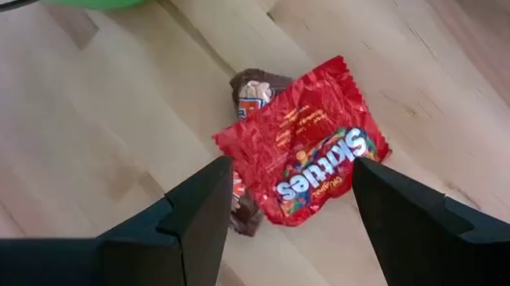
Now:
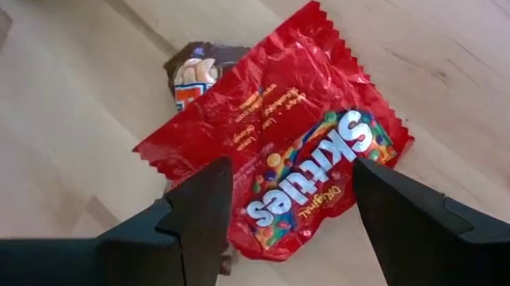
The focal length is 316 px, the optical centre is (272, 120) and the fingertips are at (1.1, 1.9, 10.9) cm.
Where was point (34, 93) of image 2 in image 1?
[110, 89]
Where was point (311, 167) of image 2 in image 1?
[324, 162]
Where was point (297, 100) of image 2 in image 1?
[321, 117]
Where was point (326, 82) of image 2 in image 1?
[341, 108]
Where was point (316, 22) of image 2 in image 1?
[339, 69]
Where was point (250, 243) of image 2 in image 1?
[275, 211]
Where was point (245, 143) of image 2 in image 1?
[282, 142]
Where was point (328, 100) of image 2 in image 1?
[341, 120]
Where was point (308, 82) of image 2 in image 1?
[329, 107]
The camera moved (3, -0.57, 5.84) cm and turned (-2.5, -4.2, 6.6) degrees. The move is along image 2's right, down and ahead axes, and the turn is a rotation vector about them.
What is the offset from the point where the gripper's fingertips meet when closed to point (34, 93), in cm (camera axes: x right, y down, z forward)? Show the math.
Match in image 1: (110, 89)
Lens distortion: small
Without the rotation = (110, 89) rotated by (2.5, 4.2, -6.6) degrees = (134, 93)
Parallax in x = 134 − 34 = 100 px
Pixels from centre = 134 − 272 = -138 px
Depth = (focal length × move right − pixels from centre × move ahead) ÷ parallax = (316 × 3 − (-138) × 5.84) ÷ 100 = (948 − (-805.92)) ÷ 100 = 1753.92 ÷ 100 = 17.5 cm
Right of the camera ≈ -13.4 cm
Down from the camera ≈ -1.5 cm
From the fingertips = (right, down, depth) − fingertips = (-13.4, -1.5, 17.5) − (1.1, 1.9, 10.9) = (-14.5, -3.4, 6.6) cm
Would closing now pinch that exact spot? no
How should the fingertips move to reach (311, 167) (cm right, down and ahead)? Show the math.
Match in image 1: (324, 162)
Lens distortion: small
Without the rotation = (324, 162) rotated by (2.5, 4.2, -6.6) degrees = (352, 141)
Parallax in x = 352 − 311 = 41 px
Pixels from centre = 352 − 272 = 80 px
Depth = (focal length × move right − pixels from centre × move ahead) ÷ parallax = (316 × 3 − 80 × 5.84) ÷ 41 = (948 − 467.2) ÷ 41 = 480.8 ÷ 41 = 11.7 cm
Right of the camera = (x − centre x) × depth ÷ focal length = (311 − 272) × 11.7 ÷ 316 = 1.4 cm
Down from the camera = (y − centre y) × depth ÷ focal length = (167 − 120) × 11.7 ÷ 316 = 1.7 cm
From the fingertips = (right, down, depth) − fingertips = (1.4, 1.7, 11.7) − (1.1, 1.9, 10.9) = (0.3, -0.2, 0.8) cm
Would closing now pinch that exact spot? maybe
